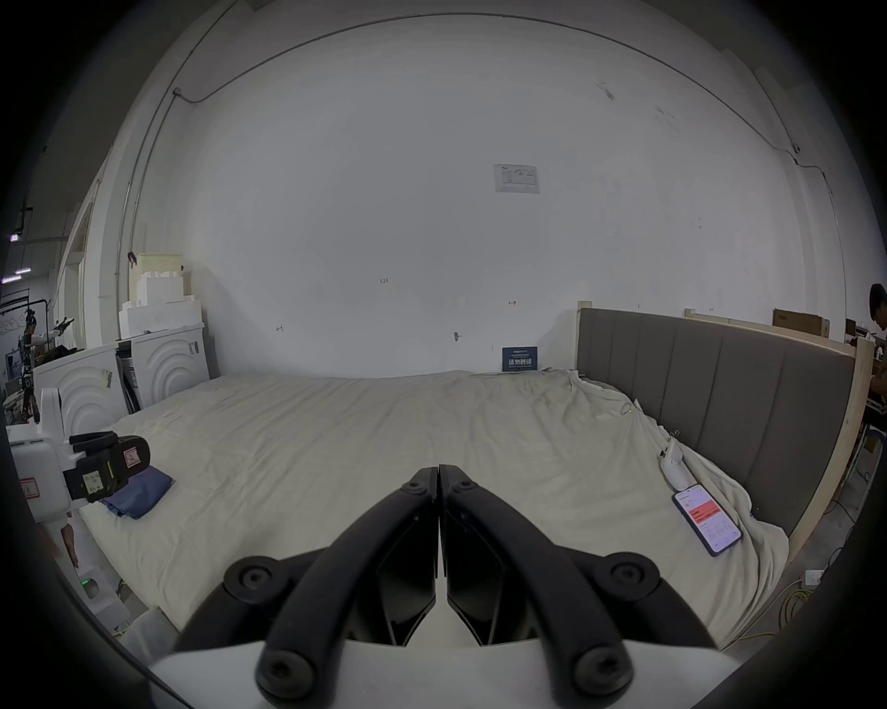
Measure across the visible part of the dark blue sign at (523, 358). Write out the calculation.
Real span ~ 17.4 cm
Edge pixels: (502, 359), (537, 358)
Apparent span = sqrt((537 - 502)**2 + (359 - 358)**2) = 35 px
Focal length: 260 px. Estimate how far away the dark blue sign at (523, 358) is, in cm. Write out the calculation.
Distance = focal length * real span / apparent span = 260 * 17.4 / 35 = 129.3 cm
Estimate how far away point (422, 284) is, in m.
1.208
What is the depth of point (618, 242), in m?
1.106
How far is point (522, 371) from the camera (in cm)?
126.1
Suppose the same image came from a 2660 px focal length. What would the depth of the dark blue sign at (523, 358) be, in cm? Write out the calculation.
Distance = focal length * real span / apparent span = 2660 * 17.4 / 35 = 1322.4 cm
